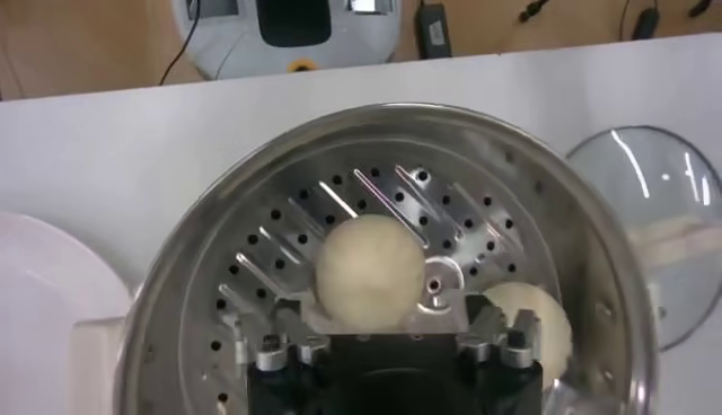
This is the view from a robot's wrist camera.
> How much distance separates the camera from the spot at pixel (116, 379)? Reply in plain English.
Looks like 17.0 cm.
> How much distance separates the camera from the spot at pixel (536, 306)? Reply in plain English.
Looks like 24.9 cm.
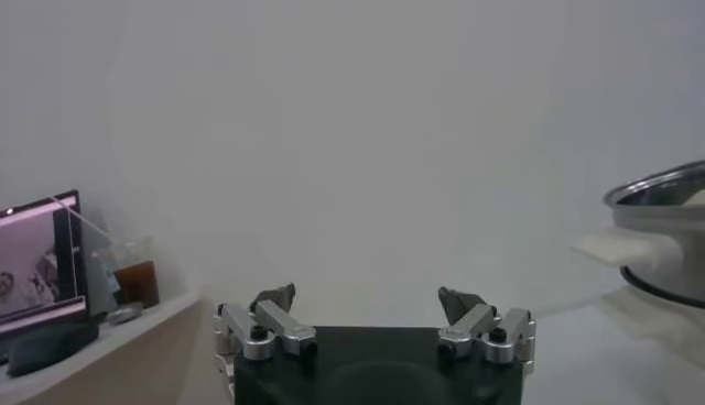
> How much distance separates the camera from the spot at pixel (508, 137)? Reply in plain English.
Looks like 62.5 cm.
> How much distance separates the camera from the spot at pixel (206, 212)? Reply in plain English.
Looks like 69.7 cm.
